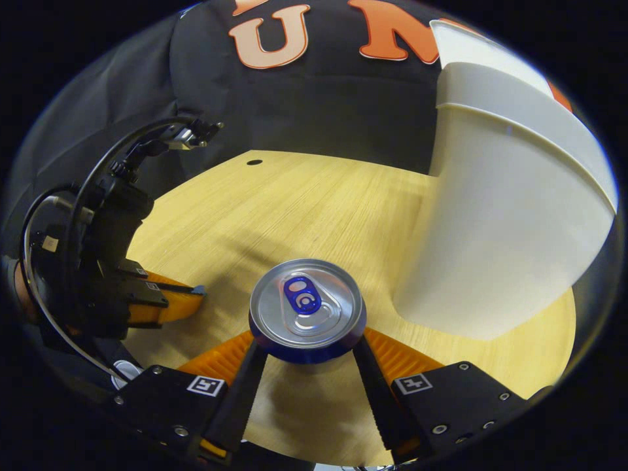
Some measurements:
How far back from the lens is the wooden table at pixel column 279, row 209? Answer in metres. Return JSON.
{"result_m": 0.399}

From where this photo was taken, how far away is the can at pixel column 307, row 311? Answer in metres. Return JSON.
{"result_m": 0.099}

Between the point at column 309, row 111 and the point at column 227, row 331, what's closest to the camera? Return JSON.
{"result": "point at column 227, row 331"}

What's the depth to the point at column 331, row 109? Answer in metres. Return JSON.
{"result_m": 0.483}

